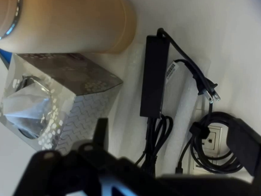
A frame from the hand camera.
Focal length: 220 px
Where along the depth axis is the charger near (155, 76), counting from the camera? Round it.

Close to 11 in.

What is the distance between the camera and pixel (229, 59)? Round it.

Around 12 in.

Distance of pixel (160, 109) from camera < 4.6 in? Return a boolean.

false

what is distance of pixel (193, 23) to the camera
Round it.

I'd say 12 in.

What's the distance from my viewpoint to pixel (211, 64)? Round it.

The depth is 12 in.

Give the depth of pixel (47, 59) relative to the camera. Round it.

Depth: 12 in.

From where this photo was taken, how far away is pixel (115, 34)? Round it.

Roughly 12 in.

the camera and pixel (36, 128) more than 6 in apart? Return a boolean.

true

